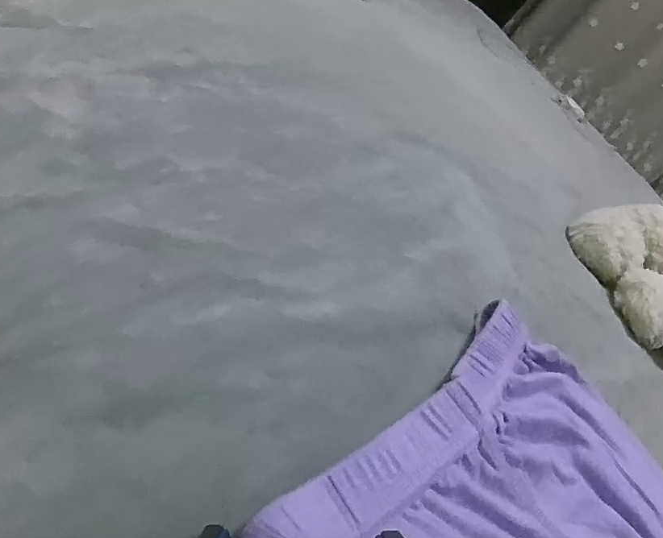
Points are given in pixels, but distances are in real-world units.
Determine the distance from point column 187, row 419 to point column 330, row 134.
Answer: 250 millimetres
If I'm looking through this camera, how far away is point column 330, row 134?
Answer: 380 millimetres
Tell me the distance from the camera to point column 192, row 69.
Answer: 353 millimetres
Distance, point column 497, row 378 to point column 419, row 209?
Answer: 135 millimetres
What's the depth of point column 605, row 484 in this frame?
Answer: 258 millimetres
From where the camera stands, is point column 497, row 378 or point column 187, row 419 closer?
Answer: Point column 187, row 419
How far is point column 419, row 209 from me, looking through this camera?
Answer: 367 millimetres
